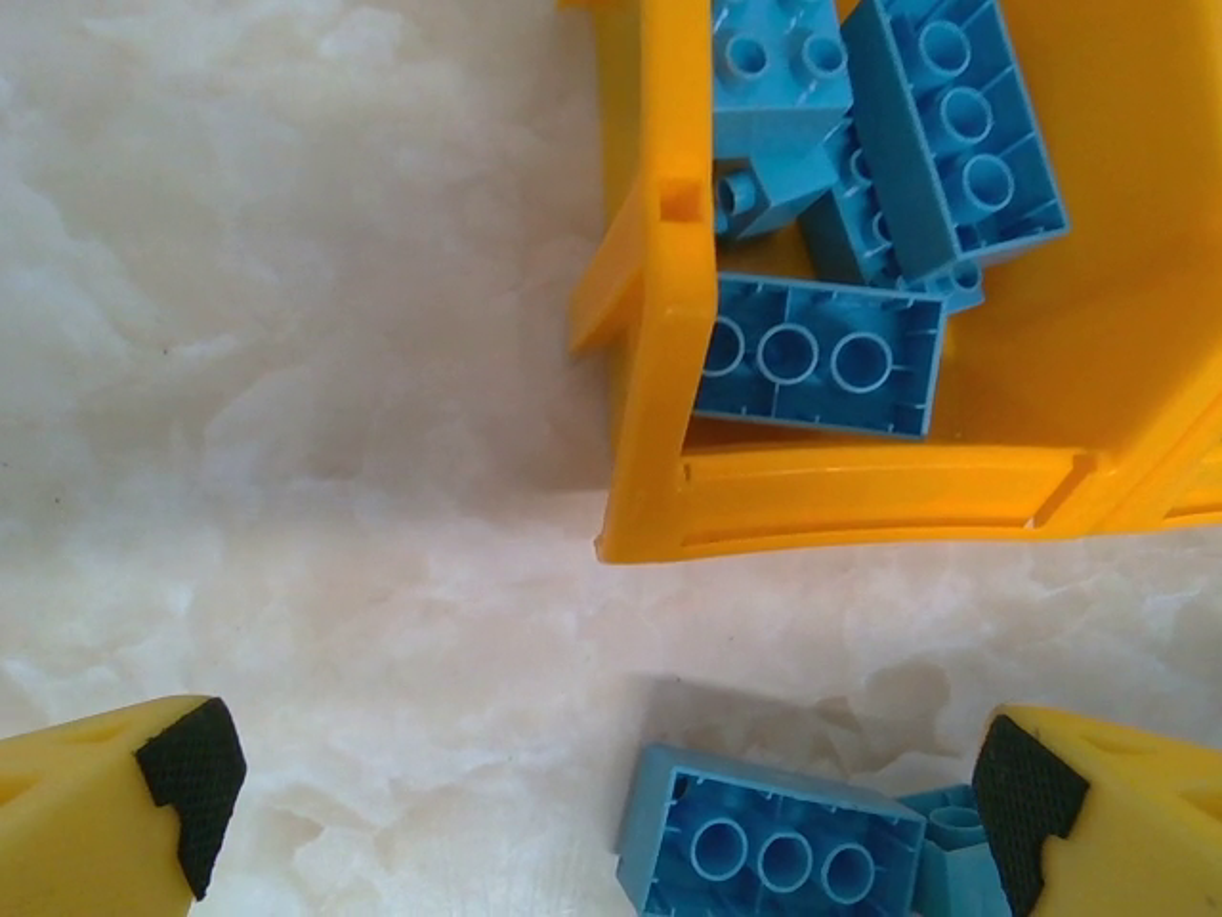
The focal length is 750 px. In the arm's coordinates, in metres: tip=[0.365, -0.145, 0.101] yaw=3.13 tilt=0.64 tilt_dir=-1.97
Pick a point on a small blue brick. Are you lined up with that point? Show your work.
Small blue brick: pixel (766, 191)
Where the gripper would land if it went straight down: (504, 657)
Gap right in the picture ≈ 0.050 m
Gap up in the picture ≈ 0.104 m
Picture right, in the arm's axes = (cos(yaw), sin(yaw)) = (cos(3.13), sin(3.13)) = (-1.000, 0.012)
Picture up, in the arm's axes = (-sin(yaw), cos(yaw)) = (-0.012, -1.000)
Move = gap right × picture right + gap up × picture up = 0.050 × (-1.000, 0.012) + 0.104 × (-0.012, -1.000) = (-0.051, -0.103) m
Goal = tip + move = (0.365, -0.145) + (-0.051, -0.103) = (0.314, -0.248) m
Distance to move = √((-0.051)² + (-0.103)²) = 0.115 m
Lined up (within 0.02 m)? 0.115 ≥ 0.02, so no
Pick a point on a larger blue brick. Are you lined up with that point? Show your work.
Larger blue brick: pixel (944, 119)
Where the gripper would land if it went straight down: (504, 657)
Gap right in the picture ≈ 0.087 m
Gap up in the picture ≈ 0.119 m
Picture right, in the arm's axes = (cos(yaw), sin(yaw)) = (cos(3.13), sin(3.13)) = (-1.000, 0.012)
Picture up, in the arm's axes = (-sin(yaw), cos(yaw)) = (-0.012, -1.000)
Move = gap right × picture right + gap up × picture up = 0.087 × (-1.000, 0.012) + 0.119 × (-0.012, -1.000) = (-0.088, -0.118) m
Goal = tip + move = (0.365, -0.145) + (-0.088, -0.118) = (0.277, -0.263) m
Distance to move = √((-0.088)² + (-0.118)²) = 0.147 m
Lined up (within 0.02 m)? 0.147 ≥ 0.02, so no
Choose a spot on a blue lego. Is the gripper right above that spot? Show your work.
Blue lego: pixel (732, 839)
Where the gripper would land if it went straight down: (504, 657)
Gap right in the picture ≈ 0.048 m
Gap up in the picture ≈ -0.038 m
Picture right, in the arm's axes = (cos(yaw), sin(yaw)) = (cos(3.13), sin(3.13)) = (-1.000, 0.012)
Picture up, in the arm's axes = (-sin(yaw), cos(yaw)) = (-0.012, -1.000)
Move = gap right × picture right + gap up × picture up = 0.048 × (-1.000, 0.012) + (-0.038) × (-0.012, -1.000) = (-0.048, 0.039) m
Goal = tip + move = (0.365, -0.145) + (-0.048, 0.039) = (0.317, -0.106) m
Distance to move = √((-0.048)² + 0.039²) = 0.062 m
Lined up (within 0.02 m)? 0.062 ≥ 0.02, so no
